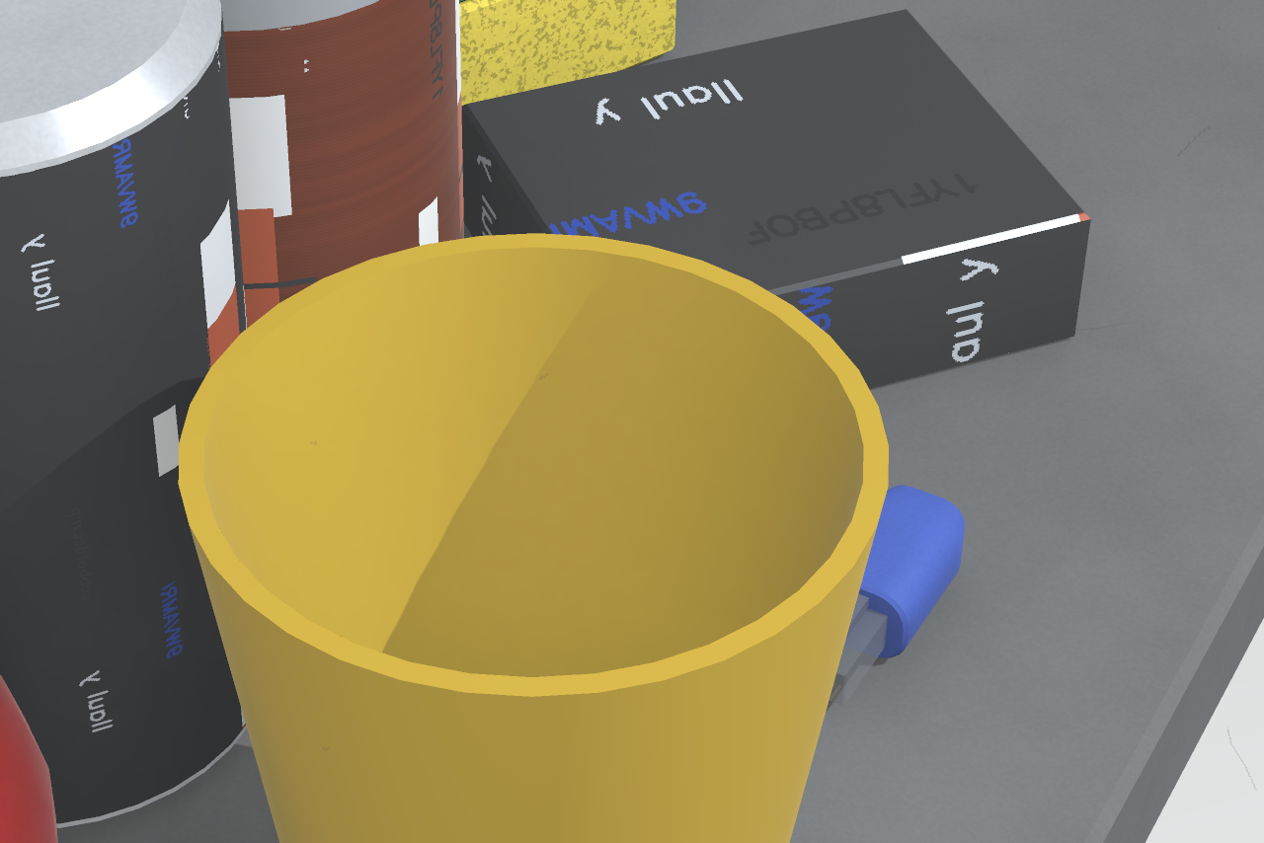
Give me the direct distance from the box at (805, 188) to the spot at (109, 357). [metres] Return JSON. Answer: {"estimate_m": 0.166}
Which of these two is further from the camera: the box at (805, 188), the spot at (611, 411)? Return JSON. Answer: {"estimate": "box at (805, 188)"}
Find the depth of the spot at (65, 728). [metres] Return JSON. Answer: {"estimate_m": 0.435}
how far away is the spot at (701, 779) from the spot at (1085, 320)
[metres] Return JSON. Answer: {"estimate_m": 0.208}
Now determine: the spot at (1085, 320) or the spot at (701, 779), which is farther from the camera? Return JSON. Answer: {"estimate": "spot at (1085, 320)"}
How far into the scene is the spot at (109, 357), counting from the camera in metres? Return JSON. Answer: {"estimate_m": 0.399}
